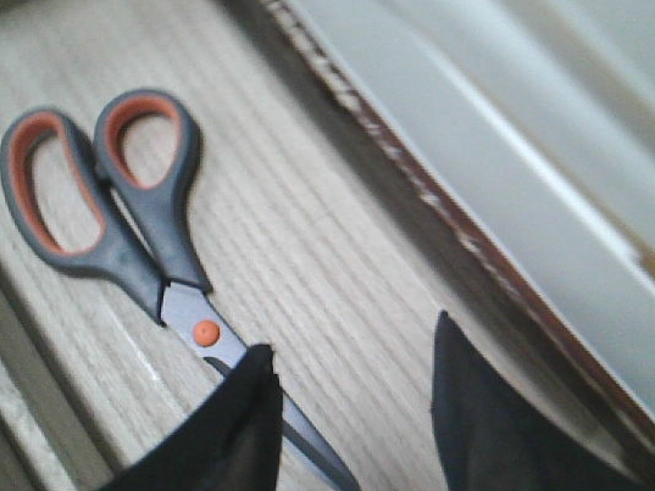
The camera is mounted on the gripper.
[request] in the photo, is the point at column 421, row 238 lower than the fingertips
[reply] no
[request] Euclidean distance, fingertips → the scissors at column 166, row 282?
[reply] 0.134 metres
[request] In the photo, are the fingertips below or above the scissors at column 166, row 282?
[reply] below
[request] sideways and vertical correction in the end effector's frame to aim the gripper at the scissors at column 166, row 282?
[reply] left by 0.073 metres and down by 0.032 metres
